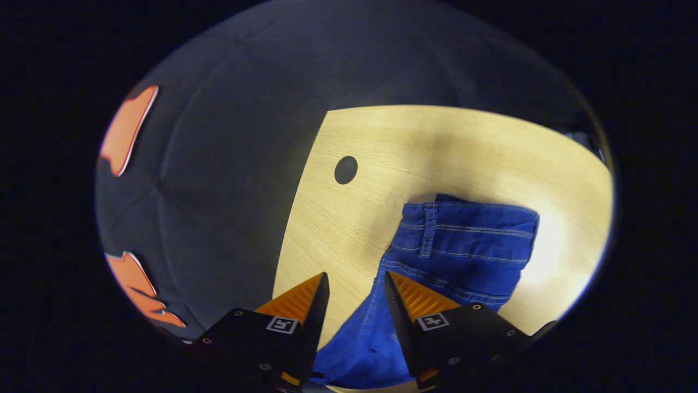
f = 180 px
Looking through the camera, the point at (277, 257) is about 0.393 m away.
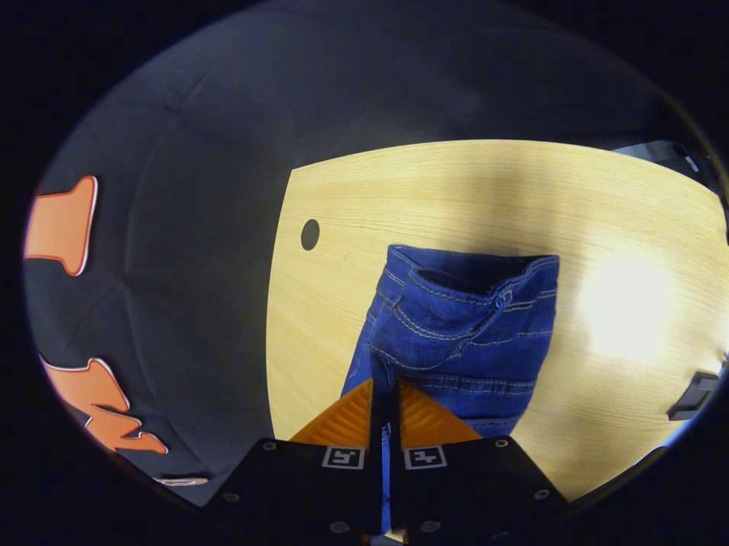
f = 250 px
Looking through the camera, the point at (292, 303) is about 0.408 m away.
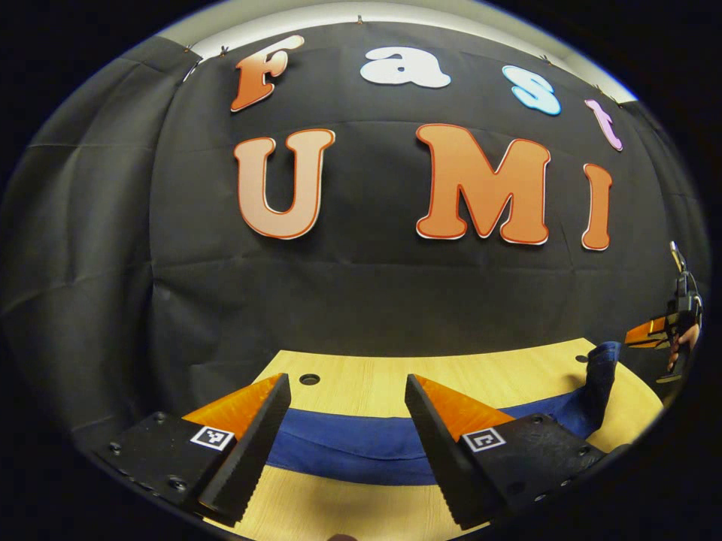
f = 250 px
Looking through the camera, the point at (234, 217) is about 0.578 m away.
